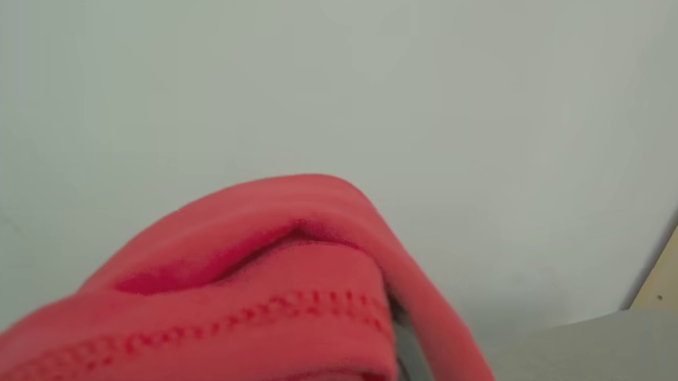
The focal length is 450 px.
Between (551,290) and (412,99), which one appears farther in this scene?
(551,290)

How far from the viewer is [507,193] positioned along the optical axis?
66.7 centimetres

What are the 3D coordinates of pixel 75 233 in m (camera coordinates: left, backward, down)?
(0.283, -0.481, 0.046)

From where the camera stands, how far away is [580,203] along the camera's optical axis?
0.72 metres

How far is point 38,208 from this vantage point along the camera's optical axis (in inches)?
18.00

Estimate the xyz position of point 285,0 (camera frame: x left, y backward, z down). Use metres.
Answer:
(0.054, -0.463, -0.191)

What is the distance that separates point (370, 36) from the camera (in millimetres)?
507

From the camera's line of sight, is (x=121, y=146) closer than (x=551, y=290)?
Yes

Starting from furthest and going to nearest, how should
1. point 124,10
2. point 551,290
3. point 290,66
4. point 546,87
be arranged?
point 551,290, point 546,87, point 290,66, point 124,10

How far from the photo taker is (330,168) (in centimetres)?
55.8

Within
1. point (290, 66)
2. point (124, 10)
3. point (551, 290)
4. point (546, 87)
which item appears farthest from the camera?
point (551, 290)

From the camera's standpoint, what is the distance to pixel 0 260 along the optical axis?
462mm

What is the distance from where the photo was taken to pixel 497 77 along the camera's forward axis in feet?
1.91

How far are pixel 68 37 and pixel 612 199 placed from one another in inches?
31.59

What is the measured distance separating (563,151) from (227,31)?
50.9cm

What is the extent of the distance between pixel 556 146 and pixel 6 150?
68.1 centimetres

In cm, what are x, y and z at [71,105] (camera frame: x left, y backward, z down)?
(25.5, -43.3, -8.1)

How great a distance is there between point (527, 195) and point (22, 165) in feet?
2.12

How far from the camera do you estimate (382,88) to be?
53.6cm

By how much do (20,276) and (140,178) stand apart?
6.66 inches

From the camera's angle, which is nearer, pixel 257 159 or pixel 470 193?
pixel 257 159

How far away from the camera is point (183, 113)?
1.550ft

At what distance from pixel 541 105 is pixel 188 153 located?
0.47 meters
